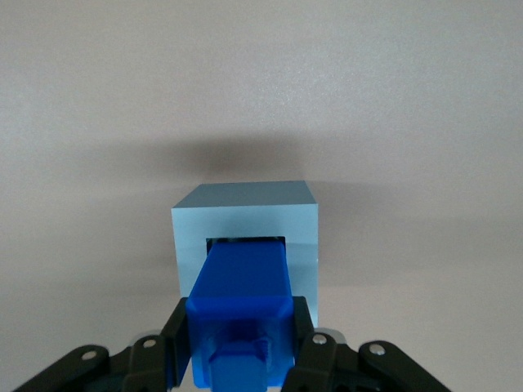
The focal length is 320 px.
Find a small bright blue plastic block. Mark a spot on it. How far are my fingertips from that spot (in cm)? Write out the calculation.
Where the fingertips would meet: pixel (245, 304), depth ≈ 15.5 cm
Small bright blue plastic block: pixel (239, 306), depth ≈ 13.1 cm
Forward = object depth - fingertip depth = 13.1 - 15.5 = -2.4 cm
Right of the fingertips ≈ -0.1 cm
Down from the fingertips ≈ -0.7 cm
Distance = √(forward² + right² + down²) = √((-2.4)² + (-0.1)² + (-0.7)²) = 2.5 cm
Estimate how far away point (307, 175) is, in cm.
26.6
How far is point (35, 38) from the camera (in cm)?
24.6
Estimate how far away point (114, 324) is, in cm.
30.2
